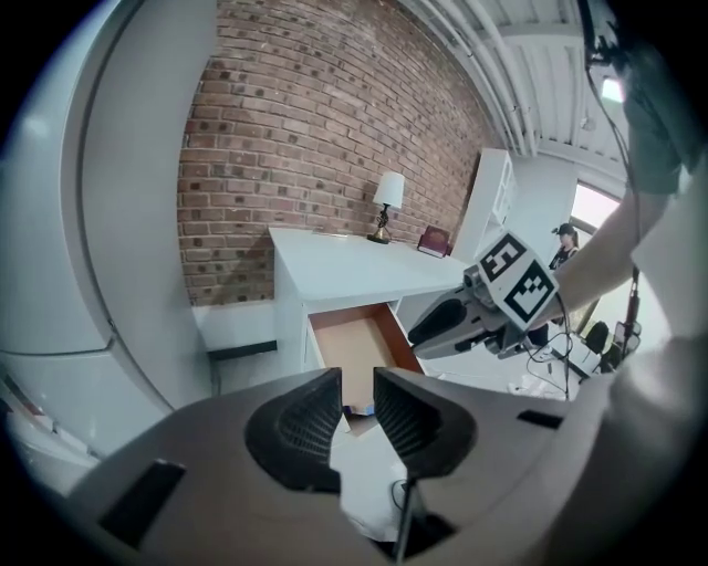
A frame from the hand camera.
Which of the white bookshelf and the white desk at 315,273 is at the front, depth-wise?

white desk

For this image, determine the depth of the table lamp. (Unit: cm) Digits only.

77.6

